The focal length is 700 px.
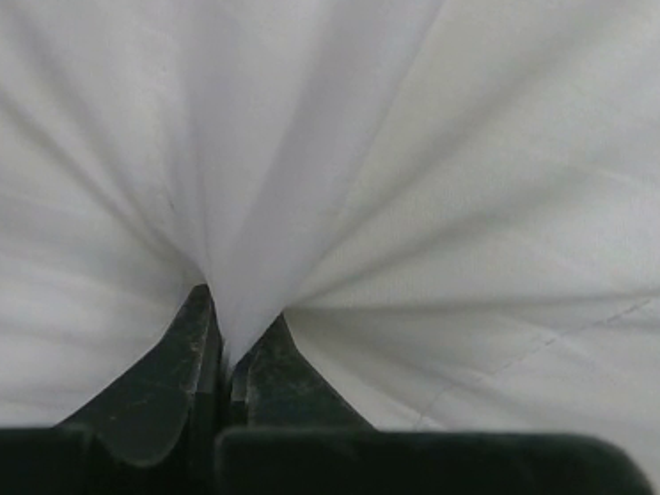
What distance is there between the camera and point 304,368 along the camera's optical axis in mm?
100

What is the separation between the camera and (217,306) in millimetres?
130

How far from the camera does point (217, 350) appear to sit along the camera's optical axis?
10.6cm

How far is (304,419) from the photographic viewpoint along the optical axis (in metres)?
0.08

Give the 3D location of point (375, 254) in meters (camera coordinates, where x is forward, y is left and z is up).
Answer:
(0.158, -0.010, -0.002)

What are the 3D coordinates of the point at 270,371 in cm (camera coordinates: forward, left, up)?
(9.7, 0.8, -1.7)

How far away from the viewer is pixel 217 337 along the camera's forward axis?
11.1cm

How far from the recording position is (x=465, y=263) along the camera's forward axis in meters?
0.16

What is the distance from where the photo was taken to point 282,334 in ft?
0.38

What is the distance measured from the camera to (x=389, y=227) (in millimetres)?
157

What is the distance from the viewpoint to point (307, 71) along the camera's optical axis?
0.14 meters

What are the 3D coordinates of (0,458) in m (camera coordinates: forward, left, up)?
(0.033, 0.016, -0.010)

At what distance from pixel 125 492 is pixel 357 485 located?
1.9 centimetres
